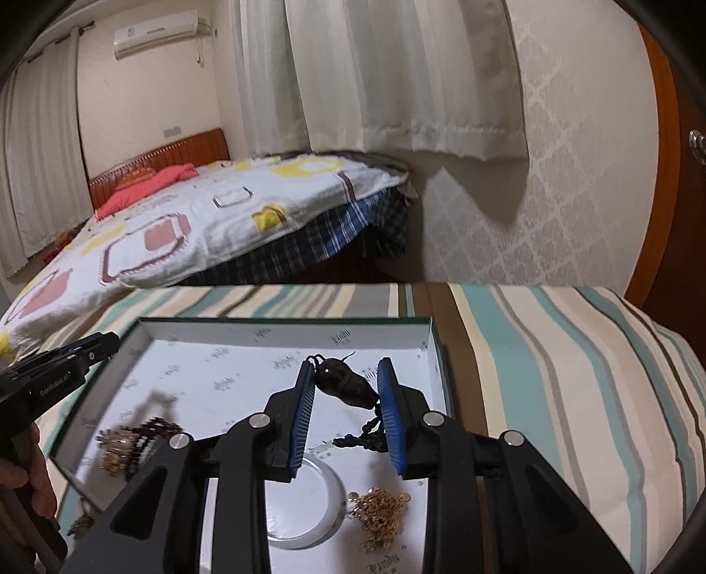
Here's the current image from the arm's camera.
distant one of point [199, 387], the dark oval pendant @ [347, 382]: point [199, 387]
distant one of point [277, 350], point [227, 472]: point [277, 350]
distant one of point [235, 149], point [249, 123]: point [235, 149]
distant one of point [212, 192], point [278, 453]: point [212, 192]
